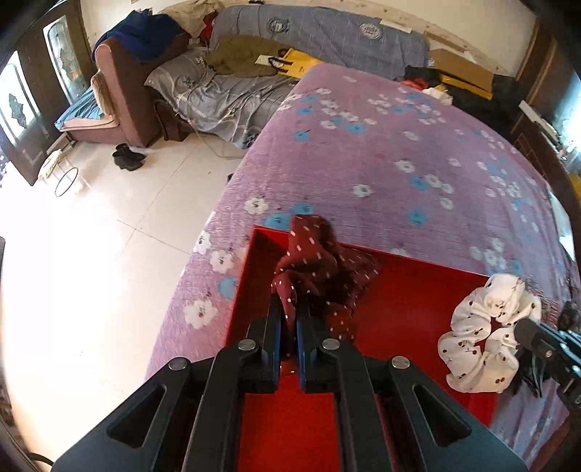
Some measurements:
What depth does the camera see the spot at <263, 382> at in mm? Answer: 62
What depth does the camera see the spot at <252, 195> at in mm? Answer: 196
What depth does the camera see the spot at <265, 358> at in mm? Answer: 72
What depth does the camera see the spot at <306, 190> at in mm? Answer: 205
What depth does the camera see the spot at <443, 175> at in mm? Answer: 241
